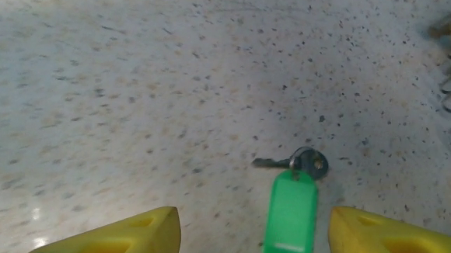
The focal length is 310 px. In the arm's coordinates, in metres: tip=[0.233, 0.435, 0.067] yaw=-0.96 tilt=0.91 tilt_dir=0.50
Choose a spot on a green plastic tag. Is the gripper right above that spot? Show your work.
Green plastic tag: at (289, 221)
Going straight down, the gripper lands at: (237, 233)
Offset right in the picture ~ 0.024 m
Offset up in the picture ~ 0.005 m
Picture right, in the arm's axes = (cos(yaw), sin(yaw)) = (cos(-0.96), sin(-0.96)) = (0.574, -0.819)
Picture up, in the arm's axes = (-sin(yaw), cos(yaw)) = (0.819, 0.574)
Move = offset right * picture right + offset up * picture up = 0.024 * (0.574, -0.819) + 0.005 * (0.819, 0.574) = (0.018, -0.017) m
New position = tip + move = (0.233, 0.435) + (0.018, -0.017) = (0.251, 0.418) m
Distance to move = sqrt(0.018**2 + (-0.017)**2) = 0.025 m
Lined up (within 0.02 m)? 0.025 >= 0.02, so no
